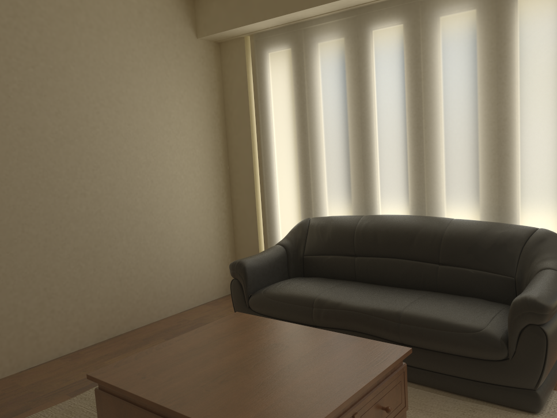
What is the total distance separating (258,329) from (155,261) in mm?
2031

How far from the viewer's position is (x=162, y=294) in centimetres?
473

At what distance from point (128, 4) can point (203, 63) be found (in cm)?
91

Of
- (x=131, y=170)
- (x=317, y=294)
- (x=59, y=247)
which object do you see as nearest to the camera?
(x=317, y=294)

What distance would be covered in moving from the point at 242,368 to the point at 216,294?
290cm

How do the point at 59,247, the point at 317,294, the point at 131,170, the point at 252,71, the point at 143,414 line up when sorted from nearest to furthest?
the point at 143,414 → the point at 317,294 → the point at 59,247 → the point at 131,170 → the point at 252,71

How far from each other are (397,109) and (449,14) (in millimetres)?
776

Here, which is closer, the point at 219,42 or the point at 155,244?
the point at 155,244

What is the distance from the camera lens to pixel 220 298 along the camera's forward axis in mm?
5261

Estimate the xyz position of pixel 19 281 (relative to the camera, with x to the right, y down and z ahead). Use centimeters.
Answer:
(-188, 52, 373)

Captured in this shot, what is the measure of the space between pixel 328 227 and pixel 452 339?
1535 mm

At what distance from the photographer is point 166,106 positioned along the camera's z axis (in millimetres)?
4711

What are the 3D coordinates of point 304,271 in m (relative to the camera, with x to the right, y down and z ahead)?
(0.22, 0.52, 4.31)

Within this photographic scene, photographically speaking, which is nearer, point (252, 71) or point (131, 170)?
point (131, 170)

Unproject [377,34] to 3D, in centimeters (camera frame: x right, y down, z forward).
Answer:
(79, -139, 408)

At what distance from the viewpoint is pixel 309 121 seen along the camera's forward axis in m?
4.61

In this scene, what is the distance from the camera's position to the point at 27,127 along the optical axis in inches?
148

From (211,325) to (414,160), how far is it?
81.6 inches

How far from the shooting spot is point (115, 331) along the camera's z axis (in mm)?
4359

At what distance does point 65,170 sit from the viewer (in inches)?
157

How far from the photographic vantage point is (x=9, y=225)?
12.0 feet

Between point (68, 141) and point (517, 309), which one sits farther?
point (68, 141)

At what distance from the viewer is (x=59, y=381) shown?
354cm
